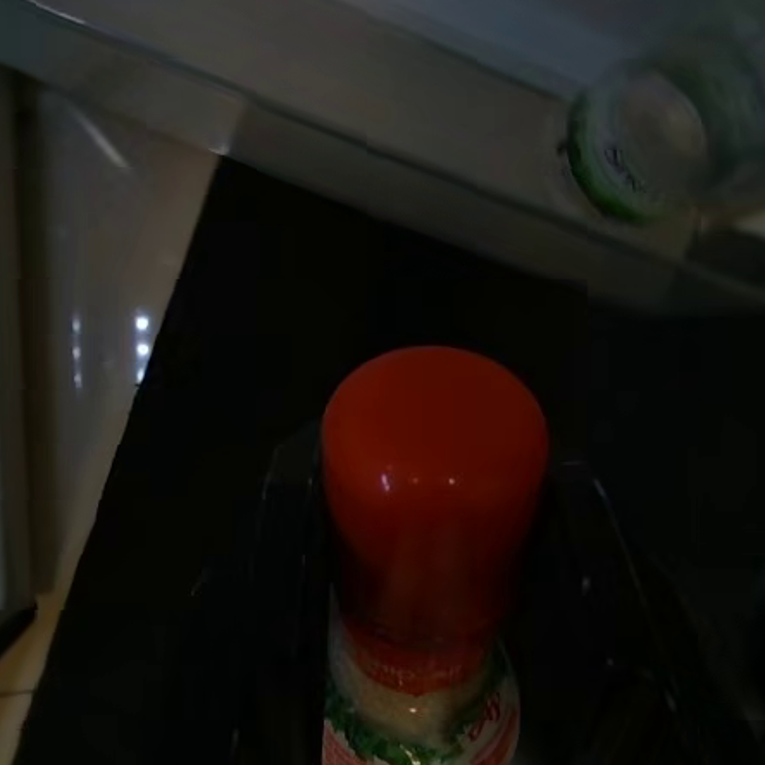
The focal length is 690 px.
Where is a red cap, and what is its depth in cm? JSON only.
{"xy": [433, 435], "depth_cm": 7.2}
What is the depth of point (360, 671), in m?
0.091
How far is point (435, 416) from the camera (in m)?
0.074
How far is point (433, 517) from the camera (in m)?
0.069
